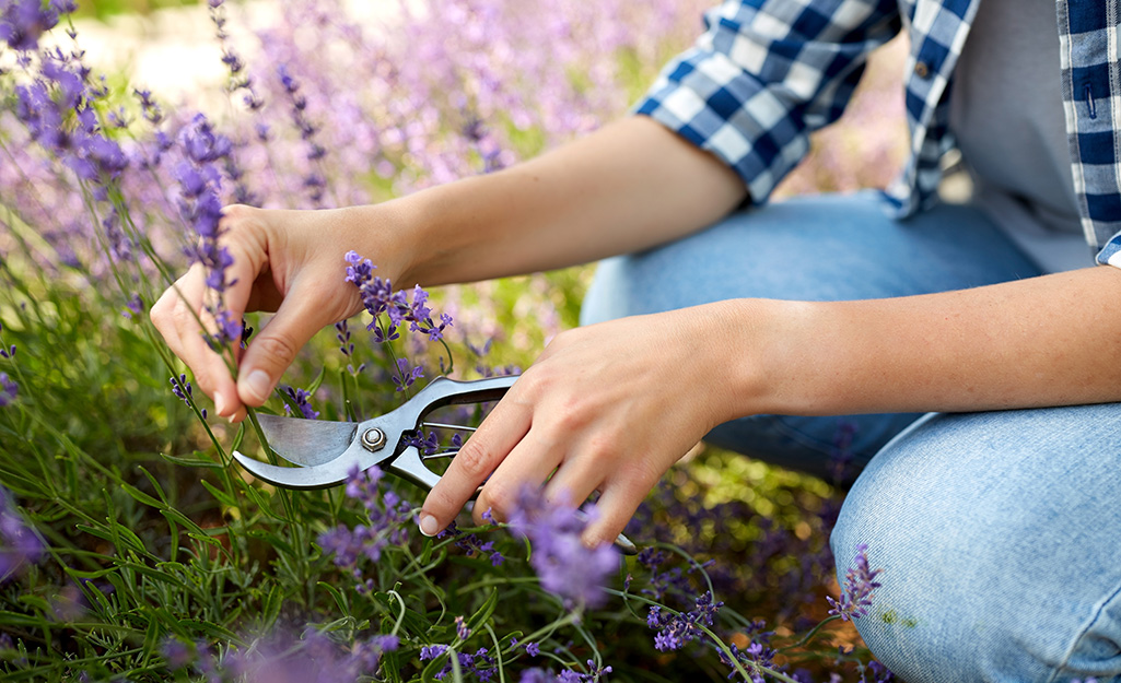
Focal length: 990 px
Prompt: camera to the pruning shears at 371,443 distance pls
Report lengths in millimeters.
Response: 474 mm

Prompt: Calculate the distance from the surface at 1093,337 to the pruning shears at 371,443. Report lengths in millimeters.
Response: 339 mm

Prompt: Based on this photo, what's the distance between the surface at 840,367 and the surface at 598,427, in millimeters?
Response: 122 mm

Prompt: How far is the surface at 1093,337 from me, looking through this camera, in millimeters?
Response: 457 mm

